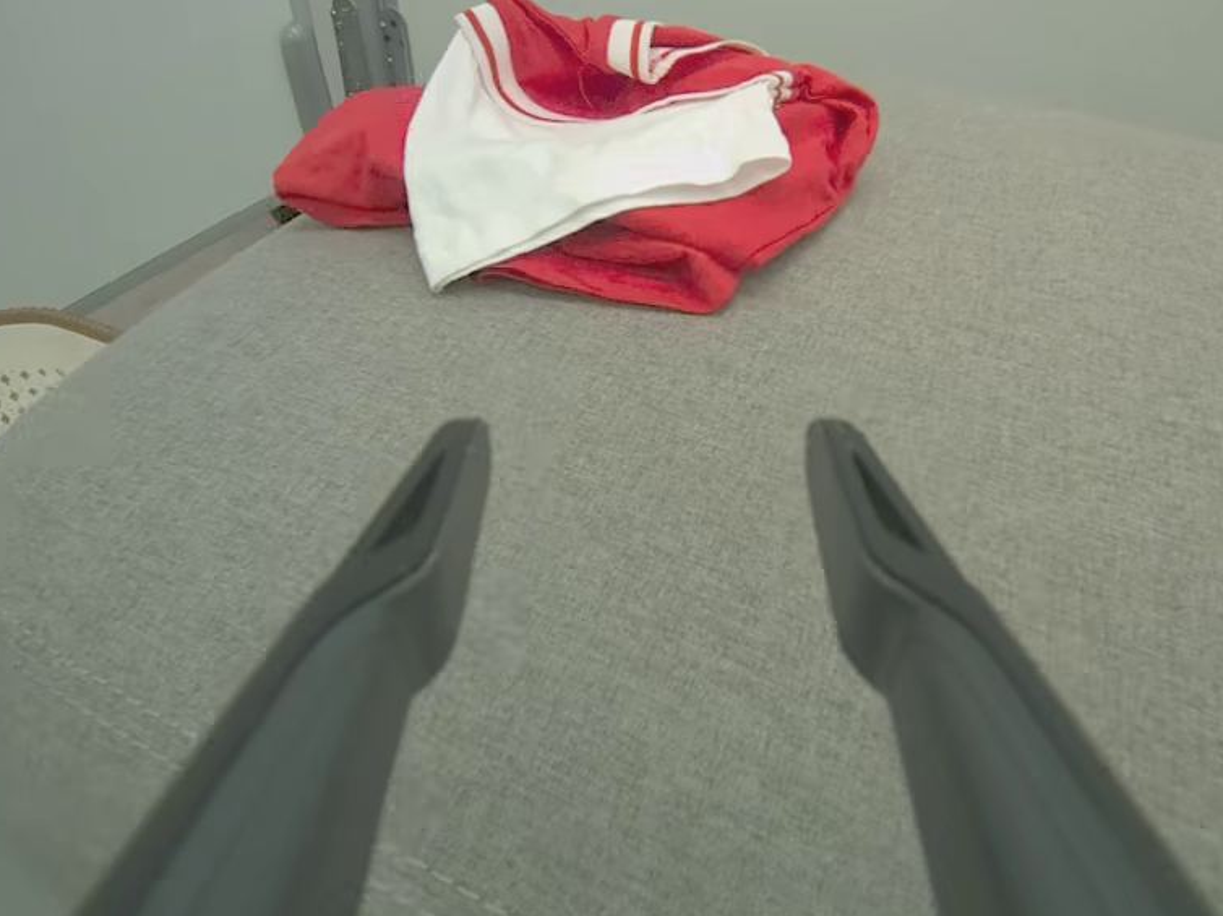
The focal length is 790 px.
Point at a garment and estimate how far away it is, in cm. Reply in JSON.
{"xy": [625, 156], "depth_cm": 27.3}
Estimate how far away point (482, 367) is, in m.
0.248
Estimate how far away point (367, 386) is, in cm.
24.3
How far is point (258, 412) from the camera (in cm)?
23.7
